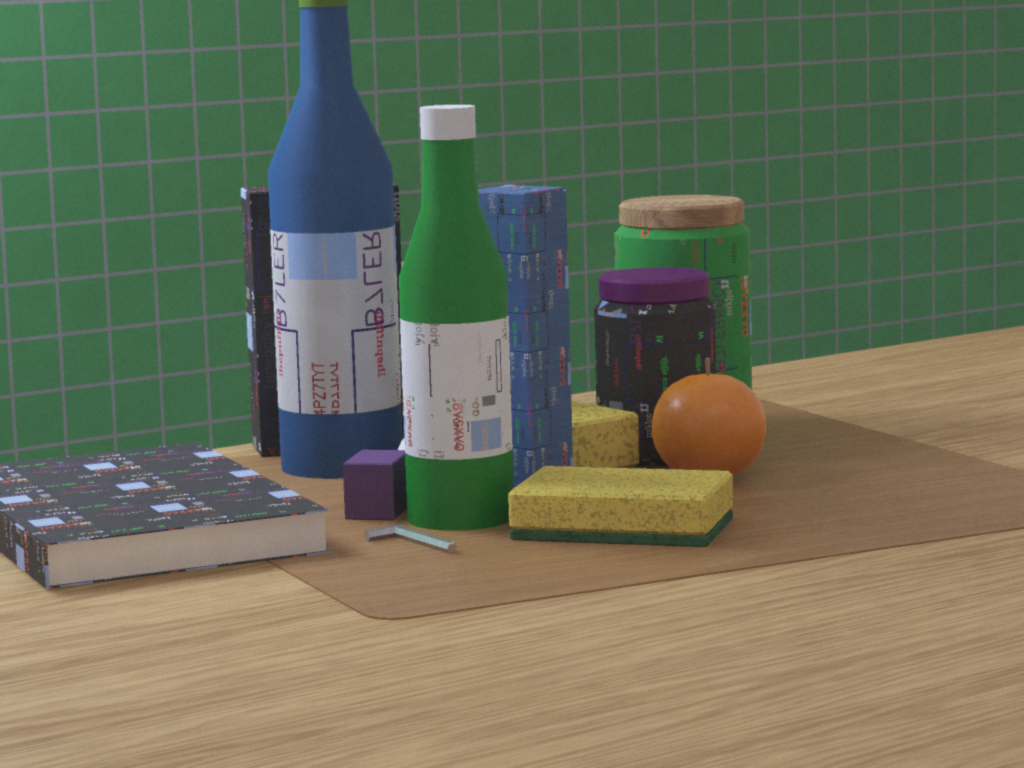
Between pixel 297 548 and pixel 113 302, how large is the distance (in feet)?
2.319

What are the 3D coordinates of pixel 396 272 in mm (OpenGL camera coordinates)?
(-71, 69, -1630)

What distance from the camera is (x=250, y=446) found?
1.730m

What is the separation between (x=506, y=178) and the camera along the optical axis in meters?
2.277

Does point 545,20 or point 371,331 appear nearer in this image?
point 371,331

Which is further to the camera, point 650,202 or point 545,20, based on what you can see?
point 545,20

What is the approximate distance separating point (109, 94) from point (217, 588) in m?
0.790

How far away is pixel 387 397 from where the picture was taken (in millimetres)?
1619

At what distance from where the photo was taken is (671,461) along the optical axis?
5.122ft

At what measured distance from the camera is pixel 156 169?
2.079 metres

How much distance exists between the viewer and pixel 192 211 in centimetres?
210.2

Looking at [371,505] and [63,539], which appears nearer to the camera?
[63,539]

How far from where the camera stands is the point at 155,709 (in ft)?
3.725

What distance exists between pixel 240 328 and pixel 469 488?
720 mm

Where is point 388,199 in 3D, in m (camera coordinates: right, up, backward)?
(-0.075, 0.112, -1.608)

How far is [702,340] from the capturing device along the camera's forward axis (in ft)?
5.296

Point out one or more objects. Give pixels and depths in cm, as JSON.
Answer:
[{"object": "jar", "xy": [650, 340], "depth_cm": 160.2}, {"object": "sponge", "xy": [621, 506], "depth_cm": 141.0}]

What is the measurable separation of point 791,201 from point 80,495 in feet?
3.755
